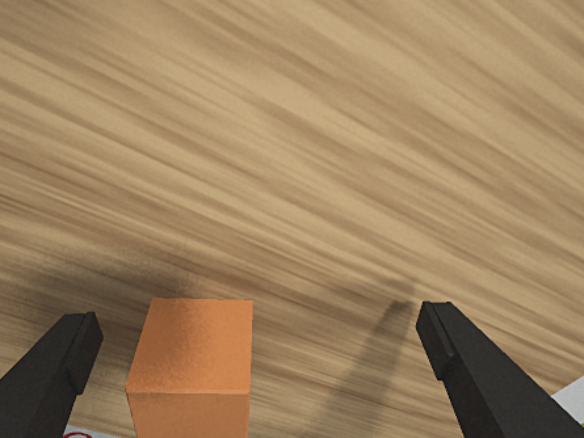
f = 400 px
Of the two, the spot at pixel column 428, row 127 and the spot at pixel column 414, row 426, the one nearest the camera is the spot at pixel column 428, row 127.
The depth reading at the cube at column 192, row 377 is 116 millimetres.
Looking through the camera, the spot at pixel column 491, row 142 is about 111 millimetres away.
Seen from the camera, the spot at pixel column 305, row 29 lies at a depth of 90 millimetres.
